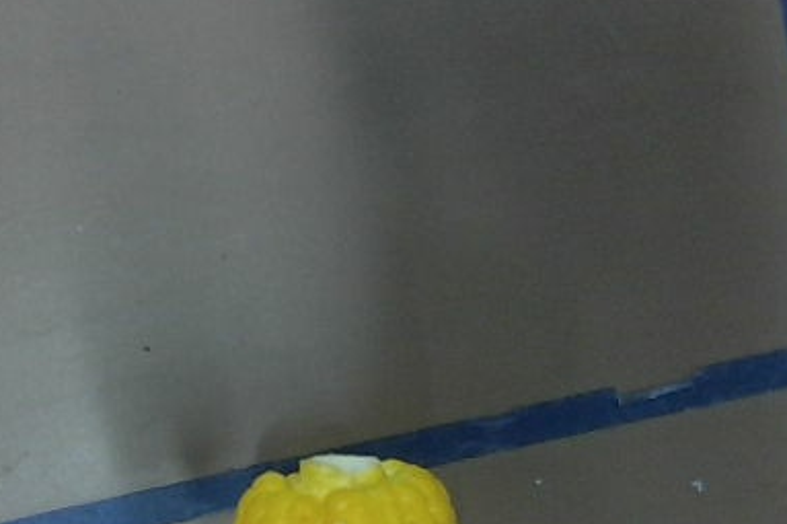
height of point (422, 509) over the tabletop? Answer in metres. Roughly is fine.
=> ~0.04 m
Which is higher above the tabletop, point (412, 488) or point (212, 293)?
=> point (412, 488)
